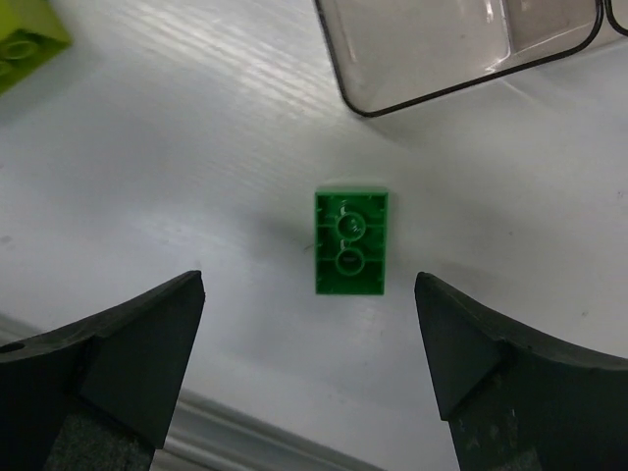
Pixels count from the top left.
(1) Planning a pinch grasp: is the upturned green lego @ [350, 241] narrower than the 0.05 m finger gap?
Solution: yep
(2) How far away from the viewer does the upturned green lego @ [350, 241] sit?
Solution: around 170 mm
